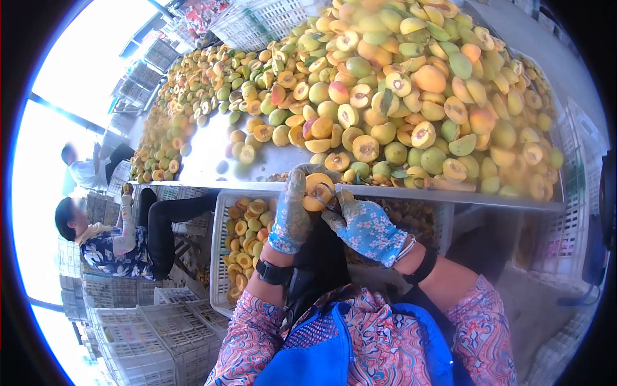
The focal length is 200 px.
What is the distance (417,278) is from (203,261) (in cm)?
123.4

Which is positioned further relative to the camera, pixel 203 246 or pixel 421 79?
pixel 203 246

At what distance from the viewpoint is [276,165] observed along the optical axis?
538mm

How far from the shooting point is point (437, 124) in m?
0.362

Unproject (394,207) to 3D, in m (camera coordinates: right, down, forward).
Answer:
(0.275, 0.029, 0.648)

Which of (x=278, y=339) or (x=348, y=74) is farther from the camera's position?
(x=348, y=74)

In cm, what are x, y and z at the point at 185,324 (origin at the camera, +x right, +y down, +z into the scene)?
(-54.2, 52.5, 57.0)

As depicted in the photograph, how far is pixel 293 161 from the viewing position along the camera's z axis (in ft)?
1.714

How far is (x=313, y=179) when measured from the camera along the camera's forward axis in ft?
1.017

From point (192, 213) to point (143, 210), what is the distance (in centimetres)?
41.4

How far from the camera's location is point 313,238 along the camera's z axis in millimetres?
375

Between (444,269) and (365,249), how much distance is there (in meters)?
0.131

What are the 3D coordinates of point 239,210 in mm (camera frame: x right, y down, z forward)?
(-335, 49, 835)

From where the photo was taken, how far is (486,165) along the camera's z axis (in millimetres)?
290

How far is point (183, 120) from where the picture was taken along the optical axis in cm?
76.1

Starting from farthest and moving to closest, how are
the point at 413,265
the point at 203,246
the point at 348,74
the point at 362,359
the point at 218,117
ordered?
the point at 203,246, the point at 218,117, the point at 348,74, the point at 413,265, the point at 362,359

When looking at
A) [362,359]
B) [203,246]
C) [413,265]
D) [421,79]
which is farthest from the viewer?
[203,246]

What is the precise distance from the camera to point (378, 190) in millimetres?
371

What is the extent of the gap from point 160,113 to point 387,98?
154.0 centimetres

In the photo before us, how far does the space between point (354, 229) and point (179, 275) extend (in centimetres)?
146.6

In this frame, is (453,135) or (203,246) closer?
(453,135)

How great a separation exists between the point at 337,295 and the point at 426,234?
0.399 m

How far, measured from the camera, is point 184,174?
0.744 m
